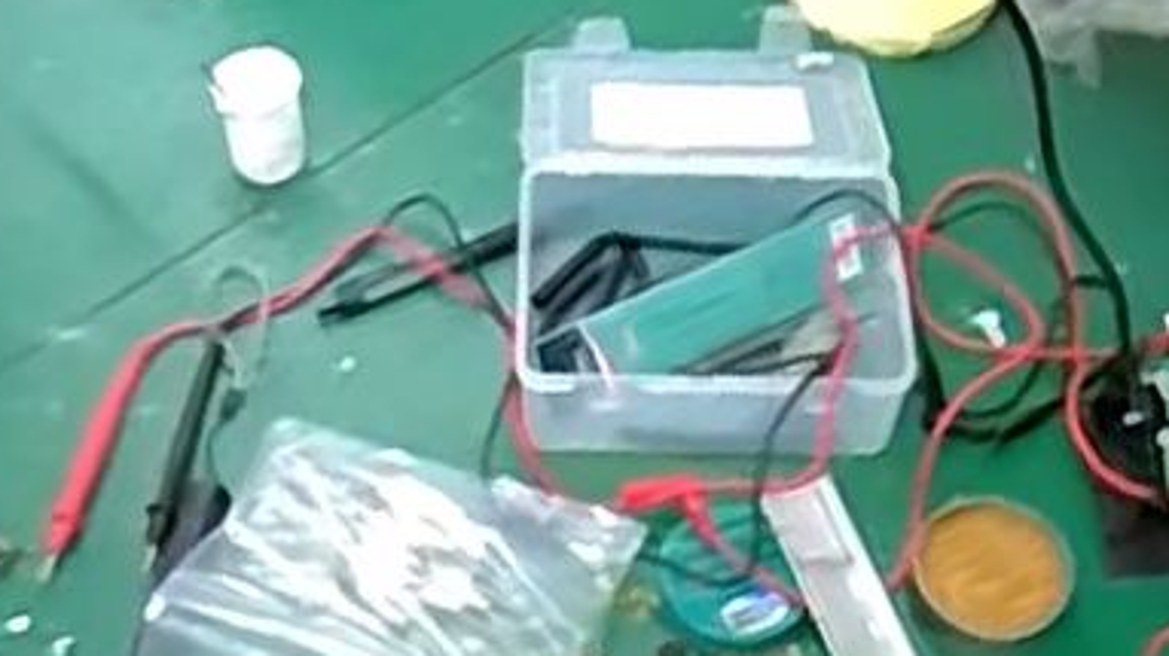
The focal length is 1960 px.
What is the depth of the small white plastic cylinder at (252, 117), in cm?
90.2
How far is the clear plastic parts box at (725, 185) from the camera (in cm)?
88.2
